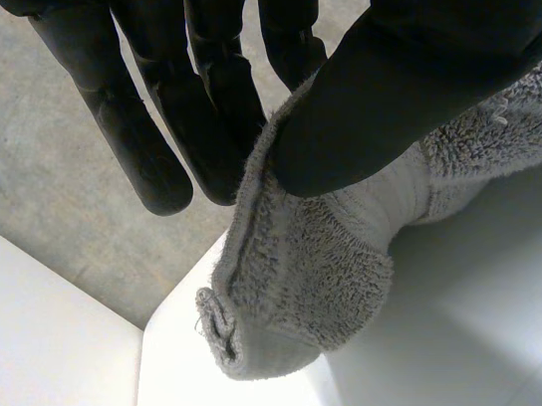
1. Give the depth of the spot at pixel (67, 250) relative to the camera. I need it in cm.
62.2 cm.
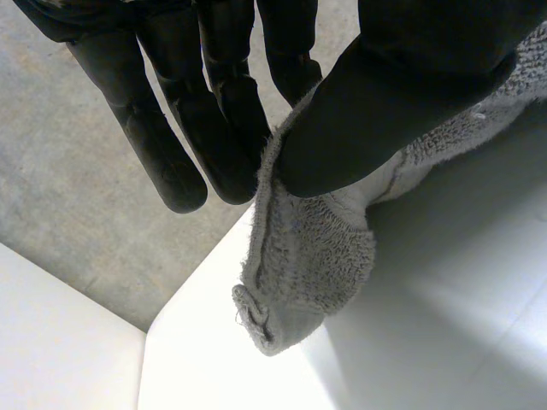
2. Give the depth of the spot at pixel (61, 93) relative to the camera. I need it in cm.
55.5 cm.
